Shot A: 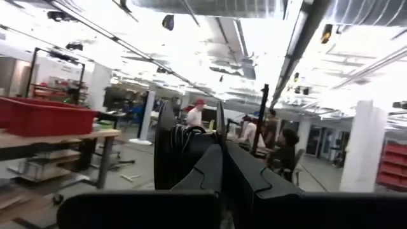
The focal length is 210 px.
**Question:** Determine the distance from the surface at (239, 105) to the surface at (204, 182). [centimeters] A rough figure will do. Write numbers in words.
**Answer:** Five hundred eighty-eight centimetres

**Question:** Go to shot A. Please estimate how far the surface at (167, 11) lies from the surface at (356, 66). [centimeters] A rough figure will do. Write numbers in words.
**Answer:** Four hundred seven centimetres

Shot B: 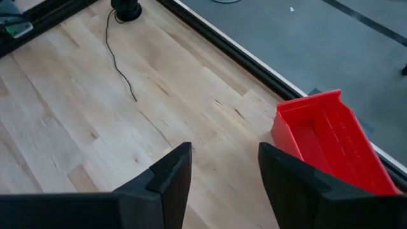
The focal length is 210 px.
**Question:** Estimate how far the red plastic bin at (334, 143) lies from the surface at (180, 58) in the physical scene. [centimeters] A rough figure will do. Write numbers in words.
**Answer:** Thirty-five centimetres

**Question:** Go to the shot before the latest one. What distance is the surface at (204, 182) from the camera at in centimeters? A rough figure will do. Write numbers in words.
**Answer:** Six centimetres

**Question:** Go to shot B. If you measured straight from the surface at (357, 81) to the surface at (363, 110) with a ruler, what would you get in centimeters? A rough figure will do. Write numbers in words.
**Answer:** Twenty-one centimetres

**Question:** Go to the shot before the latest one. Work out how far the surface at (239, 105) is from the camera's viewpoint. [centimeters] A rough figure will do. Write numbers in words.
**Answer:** Five hundred eighty-five centimetres

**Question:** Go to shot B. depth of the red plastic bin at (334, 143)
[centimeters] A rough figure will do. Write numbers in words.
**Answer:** Thirty-four centimetres

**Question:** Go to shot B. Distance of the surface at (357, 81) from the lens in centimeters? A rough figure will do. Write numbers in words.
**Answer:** One hundred thirty-four centimetres

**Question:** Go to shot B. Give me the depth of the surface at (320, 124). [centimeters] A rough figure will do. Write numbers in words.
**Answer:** Thirty-six centimetres

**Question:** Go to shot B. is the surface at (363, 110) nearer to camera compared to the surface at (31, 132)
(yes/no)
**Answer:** No

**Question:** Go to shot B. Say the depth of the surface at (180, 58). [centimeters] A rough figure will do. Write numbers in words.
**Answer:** Forty-seven centimetres

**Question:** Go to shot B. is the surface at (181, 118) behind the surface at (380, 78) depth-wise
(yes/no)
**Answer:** No

